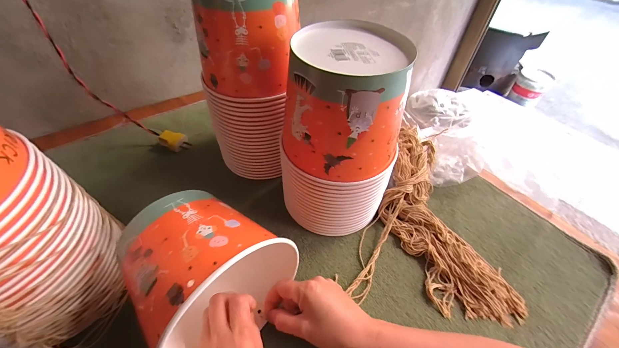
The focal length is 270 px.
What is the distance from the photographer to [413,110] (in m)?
1.15

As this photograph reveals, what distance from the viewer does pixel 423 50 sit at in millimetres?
1173

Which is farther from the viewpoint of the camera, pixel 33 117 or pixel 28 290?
pixel 33 117

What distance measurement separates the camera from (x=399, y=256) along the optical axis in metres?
0.40

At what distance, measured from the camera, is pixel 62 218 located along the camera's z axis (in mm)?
266

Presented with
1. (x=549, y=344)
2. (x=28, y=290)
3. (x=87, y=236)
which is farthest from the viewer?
(x=549, y=344)

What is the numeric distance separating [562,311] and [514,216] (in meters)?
0.15

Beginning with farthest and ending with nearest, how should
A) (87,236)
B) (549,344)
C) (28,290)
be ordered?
(549,344)
(87,236)
(28,290)

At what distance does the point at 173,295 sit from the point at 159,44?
592 millimetres

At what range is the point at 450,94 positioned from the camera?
3.886 feet

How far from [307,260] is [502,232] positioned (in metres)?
0.32

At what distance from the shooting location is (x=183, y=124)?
0.58 meters

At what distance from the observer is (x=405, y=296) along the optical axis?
0.36 m

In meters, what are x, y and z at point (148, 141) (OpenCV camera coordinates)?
(-0.335, -0.068, 0.551)

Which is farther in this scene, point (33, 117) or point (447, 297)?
point (33, 117)

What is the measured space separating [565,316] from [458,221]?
6.58 inches

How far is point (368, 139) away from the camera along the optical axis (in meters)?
0.29

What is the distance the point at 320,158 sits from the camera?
1.011 ft

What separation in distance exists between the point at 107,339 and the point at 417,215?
44.2 cm

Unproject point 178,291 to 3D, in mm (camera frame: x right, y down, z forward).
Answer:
(-107, 97, 217)

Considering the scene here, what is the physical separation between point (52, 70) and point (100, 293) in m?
0.45

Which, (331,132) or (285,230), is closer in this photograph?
(331,132)

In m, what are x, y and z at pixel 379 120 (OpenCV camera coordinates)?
(0.073, -0.056, 0.275)
